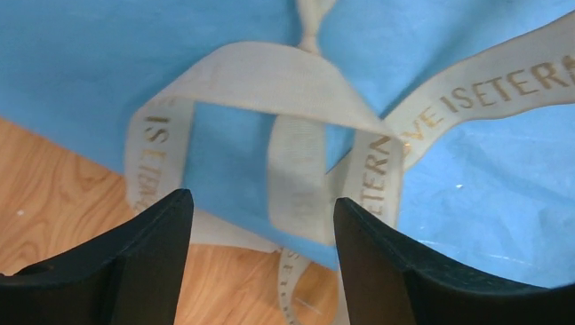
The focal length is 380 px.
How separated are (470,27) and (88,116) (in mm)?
149

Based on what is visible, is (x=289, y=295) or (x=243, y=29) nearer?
(x=243, y=29)

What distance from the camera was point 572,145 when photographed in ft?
0.552

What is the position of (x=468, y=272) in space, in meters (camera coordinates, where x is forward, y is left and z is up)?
(0.082, -0.037, -0.023)

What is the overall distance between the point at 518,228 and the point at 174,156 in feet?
0.519

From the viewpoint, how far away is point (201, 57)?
13.4 cm

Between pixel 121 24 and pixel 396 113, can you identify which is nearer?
pixel 121 24

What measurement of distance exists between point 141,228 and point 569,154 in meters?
0.174

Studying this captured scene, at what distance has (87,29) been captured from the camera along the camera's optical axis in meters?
0.128

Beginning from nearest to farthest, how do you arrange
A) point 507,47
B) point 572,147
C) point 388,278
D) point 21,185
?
point 388,278 < point 507,47 < point 572,147 < point 21,185

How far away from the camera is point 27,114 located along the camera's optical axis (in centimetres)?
15.2

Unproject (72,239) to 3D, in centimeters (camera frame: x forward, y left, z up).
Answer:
(21.8, 12.7, -4.5)

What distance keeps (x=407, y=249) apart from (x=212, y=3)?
0.311 ft

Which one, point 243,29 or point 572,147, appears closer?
point 243,29

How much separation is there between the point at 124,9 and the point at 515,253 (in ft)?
0.637

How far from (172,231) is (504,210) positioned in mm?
149

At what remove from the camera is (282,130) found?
0.506 feet

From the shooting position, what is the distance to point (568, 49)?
0.111 metres

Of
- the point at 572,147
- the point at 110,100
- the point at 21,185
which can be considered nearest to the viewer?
the point at 110,100

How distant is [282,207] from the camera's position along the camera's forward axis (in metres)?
0.173

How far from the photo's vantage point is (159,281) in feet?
0.351

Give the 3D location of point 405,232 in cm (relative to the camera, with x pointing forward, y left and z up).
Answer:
(19.4, -5.8, -3.4)

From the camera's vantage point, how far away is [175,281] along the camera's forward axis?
12.7 cm
